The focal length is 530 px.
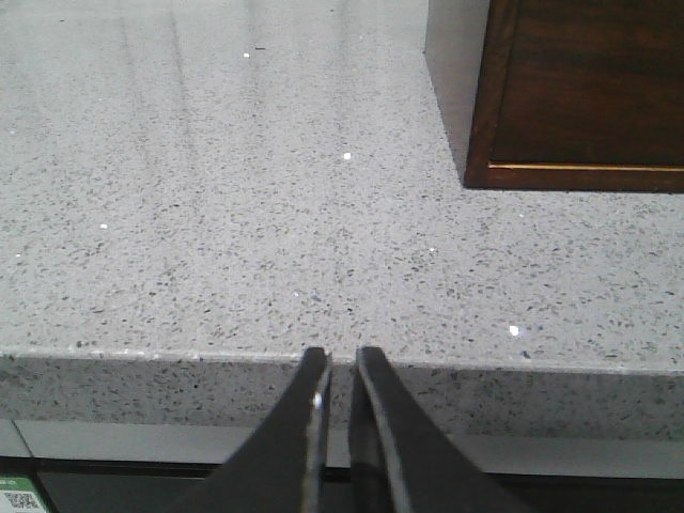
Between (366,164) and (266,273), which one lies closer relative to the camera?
(266,273)

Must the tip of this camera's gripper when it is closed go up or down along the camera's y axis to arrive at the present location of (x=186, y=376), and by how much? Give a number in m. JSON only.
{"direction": "down", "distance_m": 0.020}

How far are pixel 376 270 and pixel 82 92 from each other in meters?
0.320

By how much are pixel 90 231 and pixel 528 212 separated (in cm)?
21.7

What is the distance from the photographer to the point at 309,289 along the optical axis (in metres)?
0.223

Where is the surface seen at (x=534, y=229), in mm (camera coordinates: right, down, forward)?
(92, -3, 253)

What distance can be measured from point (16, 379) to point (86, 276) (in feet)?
0.162

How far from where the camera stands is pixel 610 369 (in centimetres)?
18.3

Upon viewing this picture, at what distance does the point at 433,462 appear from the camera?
0.238 ft

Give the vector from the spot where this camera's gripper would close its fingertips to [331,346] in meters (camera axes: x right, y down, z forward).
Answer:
(-0.004, 0.009, 0.079)

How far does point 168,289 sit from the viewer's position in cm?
22.4

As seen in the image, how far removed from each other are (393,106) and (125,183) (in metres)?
0.196

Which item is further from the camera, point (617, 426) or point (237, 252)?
point (237, 252)

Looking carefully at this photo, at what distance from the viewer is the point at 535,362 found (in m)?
0.186

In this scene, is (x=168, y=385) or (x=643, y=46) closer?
(x=168, y=385)

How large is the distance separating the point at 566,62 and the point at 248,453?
23.4 cm

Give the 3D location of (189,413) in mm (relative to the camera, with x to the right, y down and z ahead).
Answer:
(-59, 69, 206)

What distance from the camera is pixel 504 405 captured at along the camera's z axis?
194mm

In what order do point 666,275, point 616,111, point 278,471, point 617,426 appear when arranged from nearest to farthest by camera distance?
point 278,471
point 617,426
point 666,275
point 616,111

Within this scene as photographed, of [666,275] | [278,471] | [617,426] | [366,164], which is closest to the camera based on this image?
[278,471]

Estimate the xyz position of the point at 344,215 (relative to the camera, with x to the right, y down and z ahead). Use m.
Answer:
(0.001, -0.010, 0.268)

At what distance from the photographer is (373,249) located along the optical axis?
24.3cm

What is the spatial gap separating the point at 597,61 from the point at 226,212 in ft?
0.629

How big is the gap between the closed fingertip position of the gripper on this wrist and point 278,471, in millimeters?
48

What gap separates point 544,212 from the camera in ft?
0.869

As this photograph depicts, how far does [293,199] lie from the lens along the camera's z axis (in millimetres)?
282

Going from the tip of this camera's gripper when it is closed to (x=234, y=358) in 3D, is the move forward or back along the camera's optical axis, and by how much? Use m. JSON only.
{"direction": "forward", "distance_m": 0.076}
